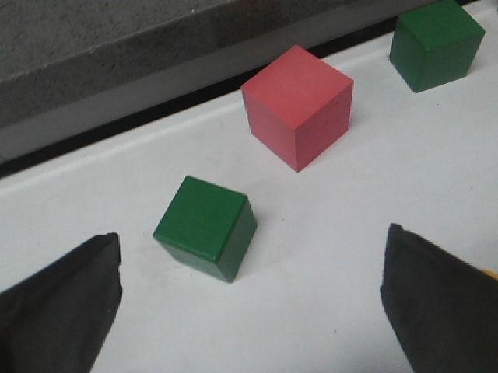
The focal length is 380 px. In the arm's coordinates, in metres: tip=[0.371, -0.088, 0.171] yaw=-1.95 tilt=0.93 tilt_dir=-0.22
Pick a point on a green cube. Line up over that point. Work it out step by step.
Green cube: at (206, 227)
Spot straight below the gripper: (288, 350)
Offset right in the image ≈ -0.047 m
Offset up in the image ≈ 0.065 m
Image right, in the arm's axes = (cos(yaw), sin(yaw)) = (cos(-1.95), sin(-1.95)) = (-0.370, -0.929)
Image up, in the arm's axes = (-sin(yaw), cos(yaw)) = (0.929, -0.370)
Move = offset right × image right + offset up × image up = -0.047 × (-0.370, -0.929) + 0.065 × (0.929, -0.370) = (0.078, 0.020) m
New position = tip + move = (0.371, -0.088) + (0.078, 0.020) = (0.449, -0.068) m
Length of the move = √(0.078² + 0.020²) = 0.081 m
Lined up to begin with (within 0.02 m)? 0.081 ≥ 0.02, so no
